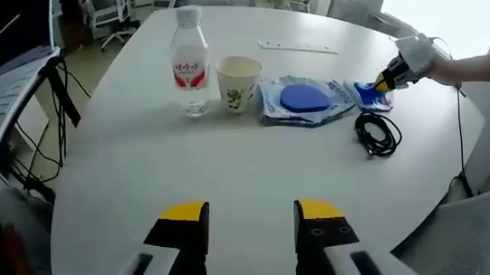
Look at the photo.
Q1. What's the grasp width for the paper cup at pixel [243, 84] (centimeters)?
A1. Approx. 6.3 centimeters.

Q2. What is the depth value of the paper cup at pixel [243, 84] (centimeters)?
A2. Approx. 28.4 centimeters.

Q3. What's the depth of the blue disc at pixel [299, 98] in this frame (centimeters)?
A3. Approx. 36.4 centimeters.

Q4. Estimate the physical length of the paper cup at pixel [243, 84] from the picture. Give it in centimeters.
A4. Approx. 9.5 centimeters.

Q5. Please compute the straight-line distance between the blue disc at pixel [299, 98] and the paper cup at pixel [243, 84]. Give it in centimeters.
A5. Approx. 13.2 centimeters.

